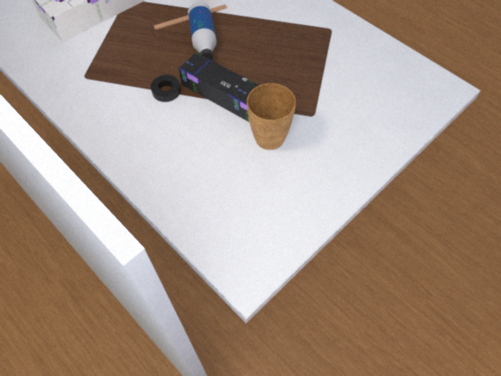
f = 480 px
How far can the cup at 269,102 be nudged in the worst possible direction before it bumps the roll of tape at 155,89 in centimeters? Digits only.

20.0

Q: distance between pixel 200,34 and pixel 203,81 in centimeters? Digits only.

14.7

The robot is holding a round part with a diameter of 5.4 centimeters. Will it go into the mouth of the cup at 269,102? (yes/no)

yes

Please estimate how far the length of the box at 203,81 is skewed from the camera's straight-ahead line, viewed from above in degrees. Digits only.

54

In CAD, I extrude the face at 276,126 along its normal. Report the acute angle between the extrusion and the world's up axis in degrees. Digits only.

87

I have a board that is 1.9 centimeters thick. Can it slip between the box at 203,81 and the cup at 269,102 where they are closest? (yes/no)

no

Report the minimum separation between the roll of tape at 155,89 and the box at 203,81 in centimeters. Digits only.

0.6

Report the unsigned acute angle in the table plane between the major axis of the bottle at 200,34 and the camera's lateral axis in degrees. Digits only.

81

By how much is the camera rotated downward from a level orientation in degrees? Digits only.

59

